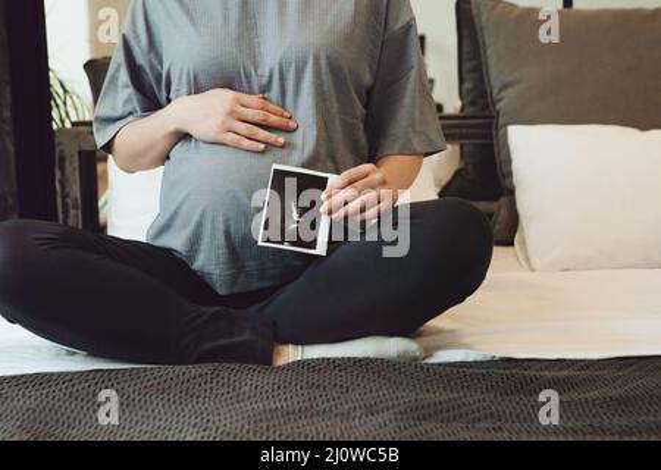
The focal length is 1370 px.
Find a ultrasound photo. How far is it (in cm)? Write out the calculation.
Position in the image: (295, 212)
Endpoints: (294, 168), (298, 251)
Span in pixels = sqrt((298 - 294)^2 + (251 - 168)^2) = 83 px
True span: about 11.0 cm
Distance from the camera = focal length * true span / span in pixels = 1370 * 11.0 / 83 = 181.6 cm
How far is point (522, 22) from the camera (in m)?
2.48
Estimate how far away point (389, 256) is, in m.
1.75
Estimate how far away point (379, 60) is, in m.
1.99
